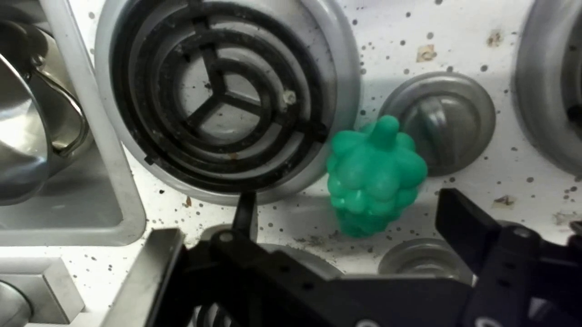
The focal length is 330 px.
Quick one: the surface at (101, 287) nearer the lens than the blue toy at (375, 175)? No.
